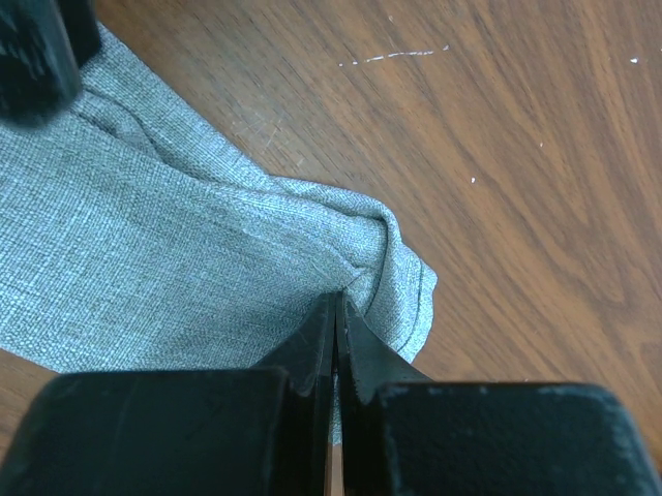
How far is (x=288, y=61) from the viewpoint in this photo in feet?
0.442

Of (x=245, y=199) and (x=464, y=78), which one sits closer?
(x=245, y=199)

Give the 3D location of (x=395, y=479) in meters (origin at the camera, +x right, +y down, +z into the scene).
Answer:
(0.004, 0.017, 0.030)

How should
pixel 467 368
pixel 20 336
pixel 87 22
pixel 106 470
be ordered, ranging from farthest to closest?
pixel 467 368 → pixel 20 336 → pixel 87 22 → pixel 106 470

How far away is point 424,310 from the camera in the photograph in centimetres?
14.8

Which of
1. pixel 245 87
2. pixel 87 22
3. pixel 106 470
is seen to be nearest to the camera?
pixel 106 470

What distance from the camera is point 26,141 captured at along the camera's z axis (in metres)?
0.101

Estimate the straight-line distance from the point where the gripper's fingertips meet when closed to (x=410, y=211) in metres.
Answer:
0.048

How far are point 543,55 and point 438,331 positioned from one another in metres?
0.125

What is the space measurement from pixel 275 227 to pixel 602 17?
0.550 ft

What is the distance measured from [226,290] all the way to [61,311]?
4.4 centimetres

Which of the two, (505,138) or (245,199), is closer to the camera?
(245,199)

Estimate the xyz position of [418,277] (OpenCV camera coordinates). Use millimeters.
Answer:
(29, 9, 151)

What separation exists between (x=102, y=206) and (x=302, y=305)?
2.69 inches

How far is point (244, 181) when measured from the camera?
12.8 centimetres

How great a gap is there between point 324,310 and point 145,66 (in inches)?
3.46

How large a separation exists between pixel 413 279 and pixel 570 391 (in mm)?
116

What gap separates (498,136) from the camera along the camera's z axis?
16.9 centimetres

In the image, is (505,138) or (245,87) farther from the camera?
(505,138)

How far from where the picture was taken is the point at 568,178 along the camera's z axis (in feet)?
0.614

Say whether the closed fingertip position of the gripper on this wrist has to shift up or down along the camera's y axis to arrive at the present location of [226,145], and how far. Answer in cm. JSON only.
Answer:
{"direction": "up", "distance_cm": 5.2}

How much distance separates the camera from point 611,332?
22.5 centimetres

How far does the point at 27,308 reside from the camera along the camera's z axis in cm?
10.6

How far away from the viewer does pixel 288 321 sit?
14.1cm

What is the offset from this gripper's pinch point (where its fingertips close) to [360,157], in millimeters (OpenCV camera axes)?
(9, -54, 2)

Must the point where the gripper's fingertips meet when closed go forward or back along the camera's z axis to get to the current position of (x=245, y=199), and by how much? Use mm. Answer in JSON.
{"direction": "back", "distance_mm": 25}

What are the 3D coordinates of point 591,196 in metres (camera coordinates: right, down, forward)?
(0.122, -0.028, 0.195)
